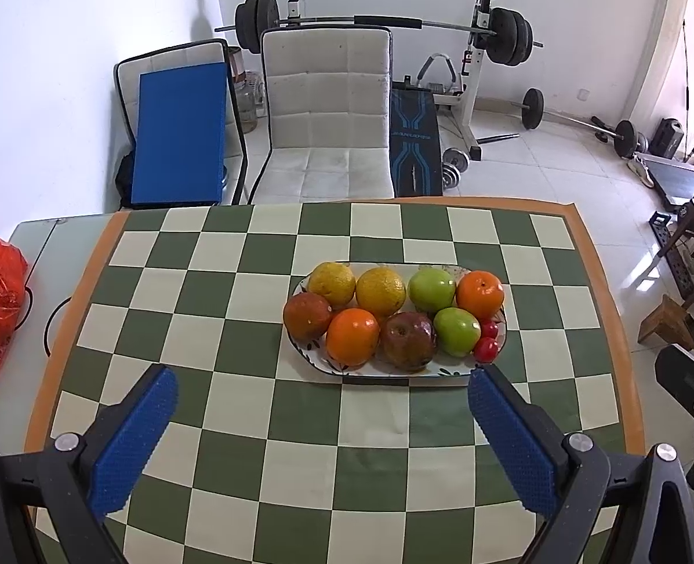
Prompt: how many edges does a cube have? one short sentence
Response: A cube has 12 edges.

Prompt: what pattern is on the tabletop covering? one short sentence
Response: It has a checkered pattern of dark green and cream squares.

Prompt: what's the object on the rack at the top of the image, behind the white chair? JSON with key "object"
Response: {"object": "barbell"}

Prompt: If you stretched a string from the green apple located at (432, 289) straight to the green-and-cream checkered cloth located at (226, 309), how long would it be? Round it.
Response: ~27 centimeters

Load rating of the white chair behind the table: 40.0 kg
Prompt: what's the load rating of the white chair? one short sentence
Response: The white chair's load rating is 40.0 kg.

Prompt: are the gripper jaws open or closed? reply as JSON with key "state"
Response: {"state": "open"}

